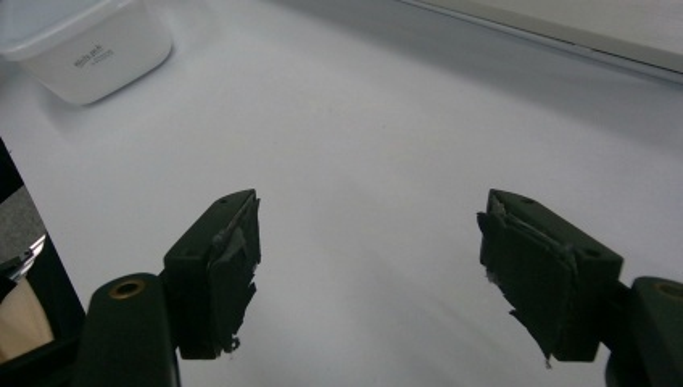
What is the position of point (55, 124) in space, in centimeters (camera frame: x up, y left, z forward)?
(5.8, 24.3, 29.6)

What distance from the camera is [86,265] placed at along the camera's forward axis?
0.214 metres

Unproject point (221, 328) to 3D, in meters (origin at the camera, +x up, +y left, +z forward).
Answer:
(-0.027, 0.024, 0.069)

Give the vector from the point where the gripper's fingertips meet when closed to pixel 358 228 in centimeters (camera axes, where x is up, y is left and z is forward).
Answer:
(-1.2, 0.0, 7.1)

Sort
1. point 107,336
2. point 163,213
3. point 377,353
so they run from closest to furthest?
point 107,336 → point 377,353 → point 163,213

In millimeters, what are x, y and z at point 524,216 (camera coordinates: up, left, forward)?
(-6, -43, 83)

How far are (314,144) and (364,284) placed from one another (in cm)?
9.4

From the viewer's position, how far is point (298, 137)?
0.739 feet

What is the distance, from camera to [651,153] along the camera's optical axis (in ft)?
0.542

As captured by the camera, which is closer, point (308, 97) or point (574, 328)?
point (574, 328)

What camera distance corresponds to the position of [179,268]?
66 millimetres

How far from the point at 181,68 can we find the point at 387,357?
27.7cm

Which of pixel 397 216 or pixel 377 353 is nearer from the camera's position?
pixel 377 353

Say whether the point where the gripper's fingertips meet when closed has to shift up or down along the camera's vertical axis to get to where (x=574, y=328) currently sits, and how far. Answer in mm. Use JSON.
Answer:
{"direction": "down", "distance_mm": 20}

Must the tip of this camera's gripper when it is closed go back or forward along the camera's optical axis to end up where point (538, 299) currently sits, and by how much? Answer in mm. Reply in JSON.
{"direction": "back", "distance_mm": 35}

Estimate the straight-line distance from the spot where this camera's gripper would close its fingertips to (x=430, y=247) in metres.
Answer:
0.069

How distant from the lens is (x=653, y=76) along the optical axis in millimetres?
185

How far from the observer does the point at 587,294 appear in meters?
0.067

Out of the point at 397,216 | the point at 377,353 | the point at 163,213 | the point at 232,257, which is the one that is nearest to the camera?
the point at 232,257

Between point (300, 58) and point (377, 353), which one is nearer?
point (377, 353)

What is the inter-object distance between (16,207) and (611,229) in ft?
5.623

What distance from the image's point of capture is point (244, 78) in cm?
26.9

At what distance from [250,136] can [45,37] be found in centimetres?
16.3

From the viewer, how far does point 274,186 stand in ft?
0.691

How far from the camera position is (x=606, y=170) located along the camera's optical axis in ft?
0.547

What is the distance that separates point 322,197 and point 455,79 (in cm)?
11.1

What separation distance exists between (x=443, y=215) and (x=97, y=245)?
211 millimetres
